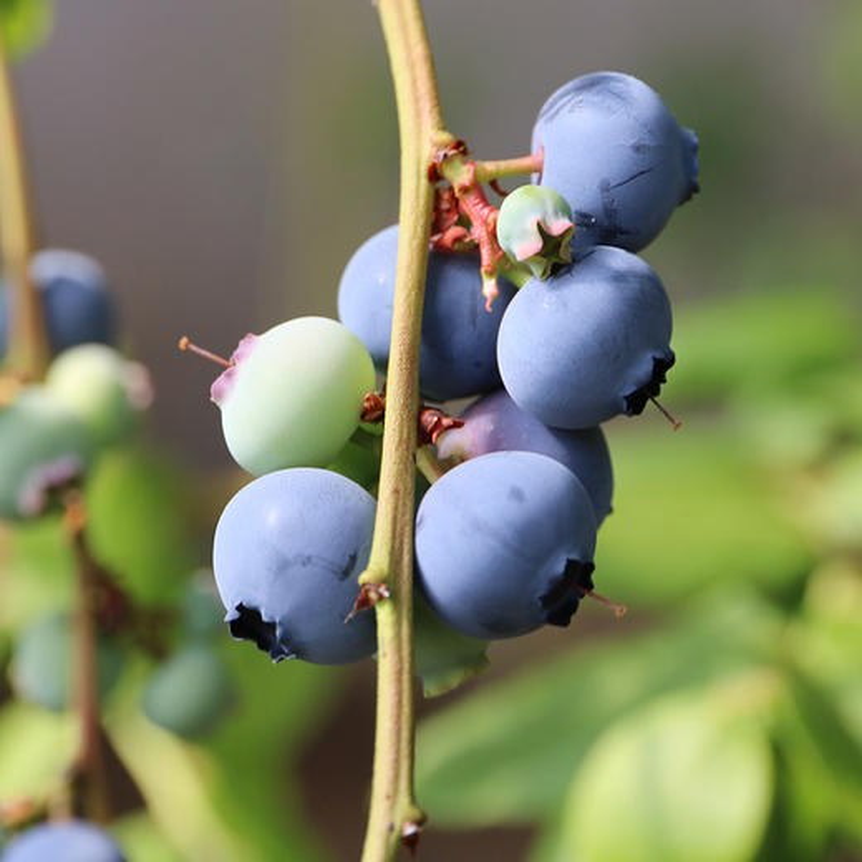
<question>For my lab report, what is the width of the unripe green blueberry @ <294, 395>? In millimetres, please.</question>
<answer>13</answer>
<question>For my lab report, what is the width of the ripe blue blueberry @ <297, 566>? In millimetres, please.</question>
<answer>14</answer>
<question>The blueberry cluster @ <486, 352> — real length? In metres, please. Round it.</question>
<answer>0.05</answer>
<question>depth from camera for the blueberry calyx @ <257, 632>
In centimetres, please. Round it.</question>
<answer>13</answer>
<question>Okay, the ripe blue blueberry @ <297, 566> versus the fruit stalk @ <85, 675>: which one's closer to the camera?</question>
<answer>ripe blue blueberry</answer>
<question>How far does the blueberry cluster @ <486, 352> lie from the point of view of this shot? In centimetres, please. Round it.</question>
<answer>14</answer>
